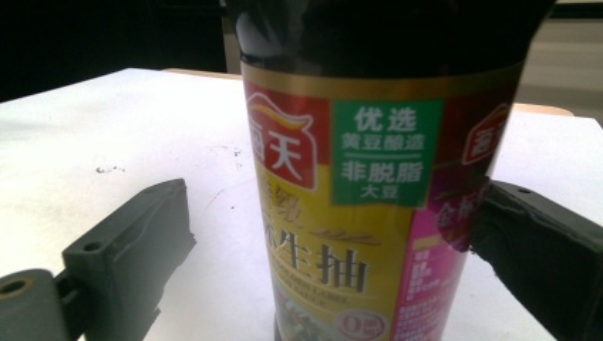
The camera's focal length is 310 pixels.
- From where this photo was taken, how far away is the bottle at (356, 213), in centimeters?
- 5.3 cm
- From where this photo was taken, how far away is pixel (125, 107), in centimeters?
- 45.9 cm
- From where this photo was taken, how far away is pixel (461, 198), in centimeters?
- 5.4 cm
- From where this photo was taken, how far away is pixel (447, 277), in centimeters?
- 6.5 cm
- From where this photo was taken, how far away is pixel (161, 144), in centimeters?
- 34.3 cm
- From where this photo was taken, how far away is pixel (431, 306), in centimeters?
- 6.8 cm
